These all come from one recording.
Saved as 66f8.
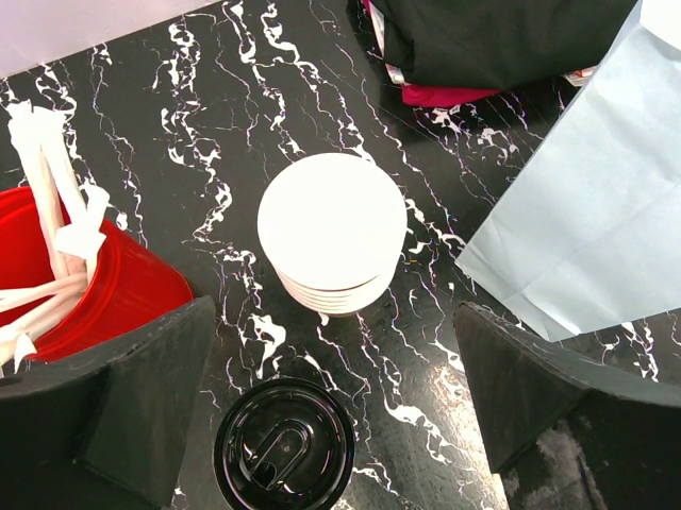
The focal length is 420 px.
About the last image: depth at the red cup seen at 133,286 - 28.0 cm
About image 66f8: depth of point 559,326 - 34.1 cm
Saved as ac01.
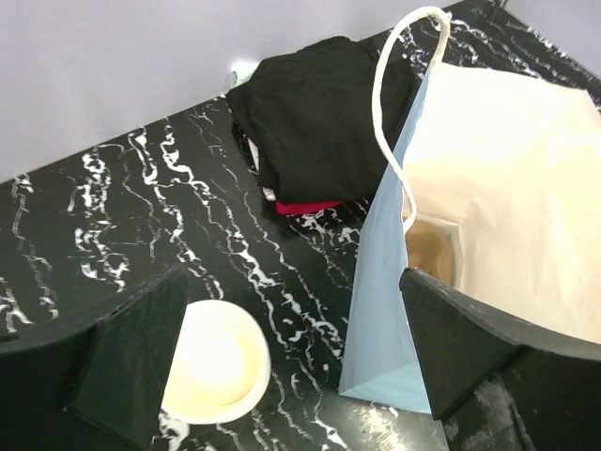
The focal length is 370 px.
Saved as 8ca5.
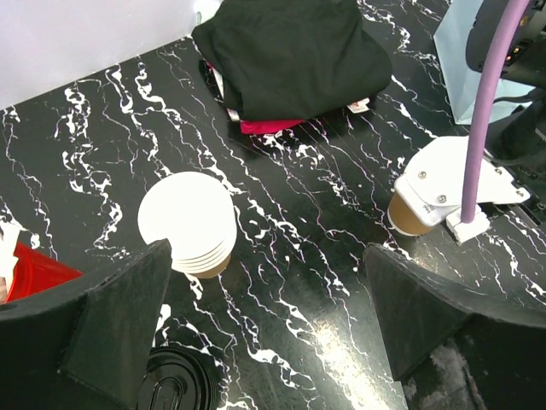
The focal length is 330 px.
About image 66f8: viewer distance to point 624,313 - 27.7 cm
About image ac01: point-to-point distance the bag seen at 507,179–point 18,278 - 56.4 cm
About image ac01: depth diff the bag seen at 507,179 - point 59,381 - 26.5 cm
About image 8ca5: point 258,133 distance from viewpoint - 51.2 cm
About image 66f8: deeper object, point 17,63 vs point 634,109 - point 17,63
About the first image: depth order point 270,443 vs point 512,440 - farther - point 270,443
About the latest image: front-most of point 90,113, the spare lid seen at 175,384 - the spare lid seen at 175,384
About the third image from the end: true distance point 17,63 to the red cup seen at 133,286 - 39.3 cm
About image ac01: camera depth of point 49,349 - 6.6 cm
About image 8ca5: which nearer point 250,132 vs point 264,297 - point 264,297
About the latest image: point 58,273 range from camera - 33.9 cm
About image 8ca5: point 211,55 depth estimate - 51.5 cm
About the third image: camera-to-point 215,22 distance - 52.6 cm
